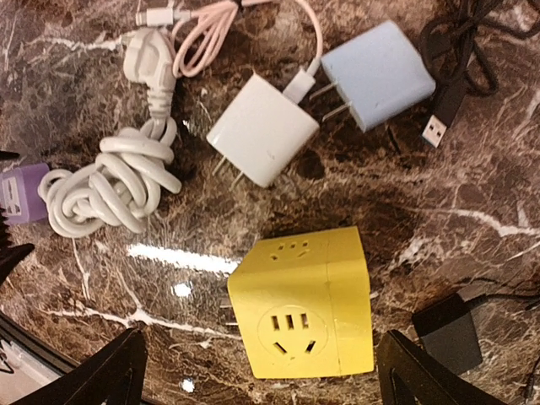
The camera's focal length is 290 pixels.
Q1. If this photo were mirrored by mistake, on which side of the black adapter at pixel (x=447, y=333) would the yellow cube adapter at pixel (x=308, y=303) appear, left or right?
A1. right

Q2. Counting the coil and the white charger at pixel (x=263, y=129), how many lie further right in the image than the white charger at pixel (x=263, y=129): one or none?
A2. none

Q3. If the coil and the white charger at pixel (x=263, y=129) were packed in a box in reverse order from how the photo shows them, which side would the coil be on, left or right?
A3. right

